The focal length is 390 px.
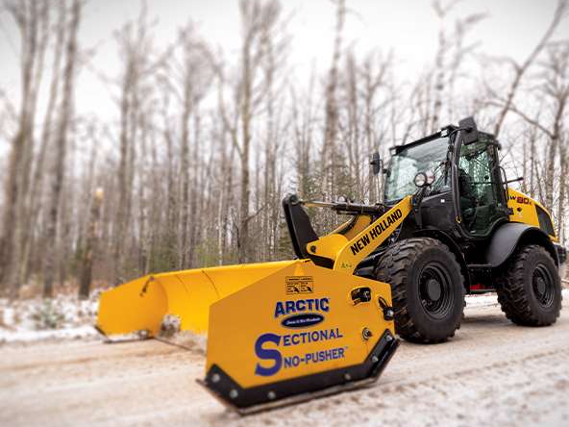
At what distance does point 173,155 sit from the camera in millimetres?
19457

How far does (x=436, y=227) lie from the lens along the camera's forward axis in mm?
4763

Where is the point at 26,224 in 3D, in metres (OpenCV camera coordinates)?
(-7.19, 0.31, 10.72)

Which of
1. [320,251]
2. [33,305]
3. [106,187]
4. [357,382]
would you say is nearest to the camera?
[357,382]

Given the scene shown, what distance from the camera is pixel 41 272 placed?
12.8 meters

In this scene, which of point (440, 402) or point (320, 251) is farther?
point (320, 251)

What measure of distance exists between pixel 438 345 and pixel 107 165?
72.9 ft

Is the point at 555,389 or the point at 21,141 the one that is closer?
the point at 555,389

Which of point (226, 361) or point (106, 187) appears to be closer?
point (226, 361)

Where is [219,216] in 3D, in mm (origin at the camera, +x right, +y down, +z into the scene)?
(-1724, 93, 10288)

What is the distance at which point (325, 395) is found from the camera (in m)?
2.38

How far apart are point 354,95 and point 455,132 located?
46.5ft

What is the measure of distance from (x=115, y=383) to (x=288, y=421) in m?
1.38

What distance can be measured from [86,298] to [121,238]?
6030 millimetres

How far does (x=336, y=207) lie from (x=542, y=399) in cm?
241

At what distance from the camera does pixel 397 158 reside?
5.83m

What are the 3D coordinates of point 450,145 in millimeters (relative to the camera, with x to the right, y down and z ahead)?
(2124, -866, 4999)

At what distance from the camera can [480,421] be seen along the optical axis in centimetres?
210

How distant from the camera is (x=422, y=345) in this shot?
400cm

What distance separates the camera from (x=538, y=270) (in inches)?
216

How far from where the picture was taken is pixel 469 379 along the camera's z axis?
9.27 ft

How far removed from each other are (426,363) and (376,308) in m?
0.95

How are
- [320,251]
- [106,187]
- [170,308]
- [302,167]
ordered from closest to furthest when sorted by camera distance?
1. [320,251]
2. [170,308]
3. [302,167]
4. [106,187]
